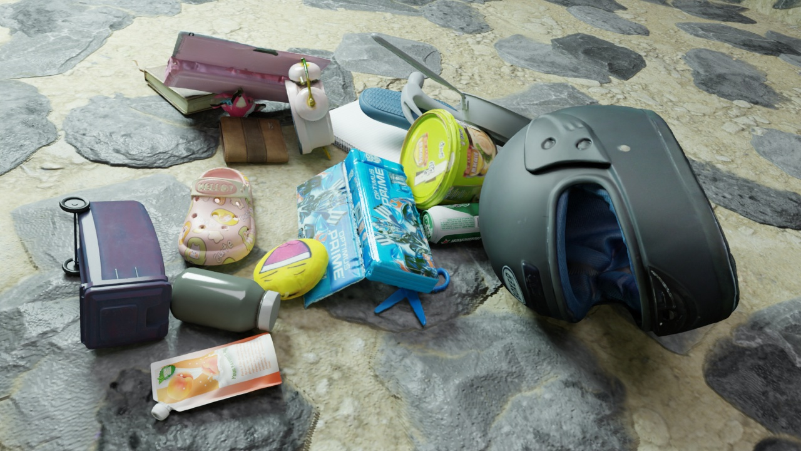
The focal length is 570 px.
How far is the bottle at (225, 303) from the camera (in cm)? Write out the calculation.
Edges: (171, 291), (278, 313)
Real size ≈ 11.9 cm
Size in the image = √((278 − 171)² + (313 − 291)²) = 109 px
Depth = focal length × real size ÷ size in the image = 570 × 11.9 ÷ 109 = 62.2 cm
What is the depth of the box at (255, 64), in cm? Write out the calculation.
Edges: (177, 37), (326, 66)
Real size ≈ 24.4 cm
Size in the image = √((326 − 177)² + (66 − 37)²) = 152 px
Depth = focal length × real size ÷ size in the image = 570 × 24.4 ÷ 152 = 91.5 cm
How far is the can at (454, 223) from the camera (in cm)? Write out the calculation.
Edges: (422, 225), (478, 221)
Real size ≈ 7.9 cm
Size in the image = √((478 − 422)² + (225 − 221)²) = 56 px
Depth = focal length × real size ÷ size in the image = 570 × 7.9 ÷ 56 = 80.4 cm
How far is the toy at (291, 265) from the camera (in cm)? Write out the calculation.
Edges: (254, 269), (326, 269)
Real size ≈ 8.7 cm
Size in the image = 326 − 254 = 72 px
Depth = focal length × real size ÷ size in the image = 570 × 8.7 ÷ 72 = 68.9 cm
